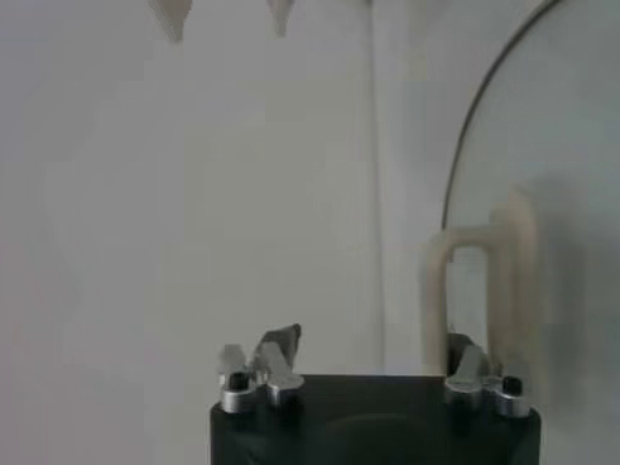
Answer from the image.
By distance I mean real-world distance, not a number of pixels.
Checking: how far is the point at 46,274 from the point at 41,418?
Looks like 182 millimetres.
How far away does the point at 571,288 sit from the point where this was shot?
Approximately 187 millimetres.
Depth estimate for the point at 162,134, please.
That's 536 millimetres.
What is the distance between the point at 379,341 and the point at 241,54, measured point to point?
My estimate is 413 millimetres.
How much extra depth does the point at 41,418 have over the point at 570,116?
Estimated 373 millimetres.
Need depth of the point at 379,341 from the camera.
554 millimetres or so.
